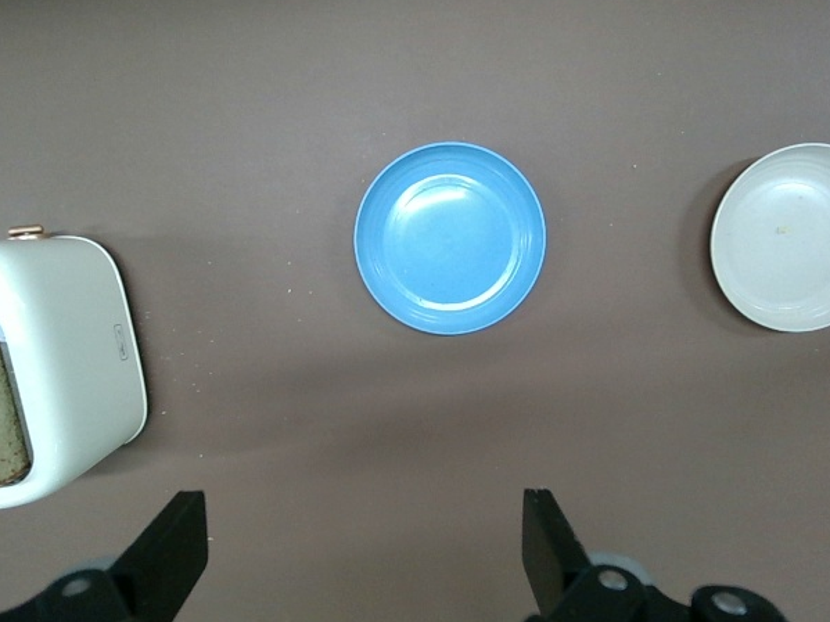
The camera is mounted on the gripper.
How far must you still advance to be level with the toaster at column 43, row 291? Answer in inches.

11.2

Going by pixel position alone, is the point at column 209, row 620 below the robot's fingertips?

yes

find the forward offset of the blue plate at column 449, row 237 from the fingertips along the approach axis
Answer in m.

0.415

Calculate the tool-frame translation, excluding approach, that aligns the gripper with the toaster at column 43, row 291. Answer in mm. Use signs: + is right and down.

-289, -43

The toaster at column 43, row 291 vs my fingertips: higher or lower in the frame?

higher

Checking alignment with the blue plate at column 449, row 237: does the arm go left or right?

right

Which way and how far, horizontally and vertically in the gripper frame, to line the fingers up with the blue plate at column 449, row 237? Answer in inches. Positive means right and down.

2.4, -3.6

